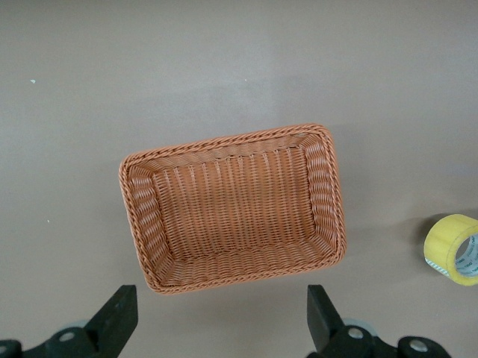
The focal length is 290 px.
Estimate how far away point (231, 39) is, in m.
0.45
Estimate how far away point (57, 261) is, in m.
0.51
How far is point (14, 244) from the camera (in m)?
0.50
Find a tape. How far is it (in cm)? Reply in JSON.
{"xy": [453, 248], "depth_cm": 45.0}
